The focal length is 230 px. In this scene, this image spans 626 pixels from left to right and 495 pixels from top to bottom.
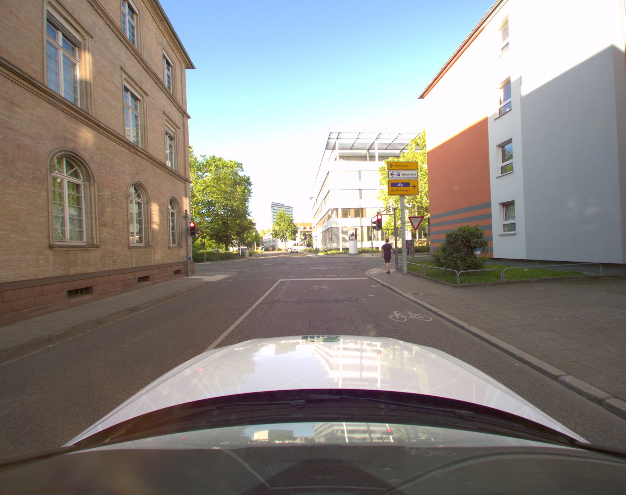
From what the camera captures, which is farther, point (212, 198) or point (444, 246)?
point (212, 198)

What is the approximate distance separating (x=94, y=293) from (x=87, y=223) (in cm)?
227

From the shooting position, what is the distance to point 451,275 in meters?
8.45

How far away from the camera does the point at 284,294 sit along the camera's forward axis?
7795 millimetres

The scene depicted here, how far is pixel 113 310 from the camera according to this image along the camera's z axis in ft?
21.0

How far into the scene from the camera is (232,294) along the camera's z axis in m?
8.40

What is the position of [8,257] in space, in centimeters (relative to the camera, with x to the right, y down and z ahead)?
(-714, 26, 542)

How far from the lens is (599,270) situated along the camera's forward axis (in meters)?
7.59

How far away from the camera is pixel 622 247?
7219mm

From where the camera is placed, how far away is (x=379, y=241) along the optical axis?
157ft

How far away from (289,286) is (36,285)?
6.89 meters

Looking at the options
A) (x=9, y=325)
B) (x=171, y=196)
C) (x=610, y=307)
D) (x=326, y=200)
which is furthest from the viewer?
(x=326, y=200)

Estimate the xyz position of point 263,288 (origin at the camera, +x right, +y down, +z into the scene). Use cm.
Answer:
(-209, 164, 909)

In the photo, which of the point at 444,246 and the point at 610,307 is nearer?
the point at 610,307

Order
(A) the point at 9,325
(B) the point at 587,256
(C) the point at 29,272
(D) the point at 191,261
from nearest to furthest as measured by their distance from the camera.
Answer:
(A) the point at 9,325, (C) the point at 29,272, (B) the point at 587,256, (D) the point at 191,261

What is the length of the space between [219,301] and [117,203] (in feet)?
18.9

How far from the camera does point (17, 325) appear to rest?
529cm

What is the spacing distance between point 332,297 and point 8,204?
26.9 ft

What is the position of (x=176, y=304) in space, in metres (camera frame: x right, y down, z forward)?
(-4.45, 1.82, 7.39)

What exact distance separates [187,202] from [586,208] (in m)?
18.6

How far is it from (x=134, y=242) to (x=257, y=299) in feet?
22.5

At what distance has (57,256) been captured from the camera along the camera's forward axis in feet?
21.4

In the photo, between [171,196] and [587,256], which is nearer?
[587,256]
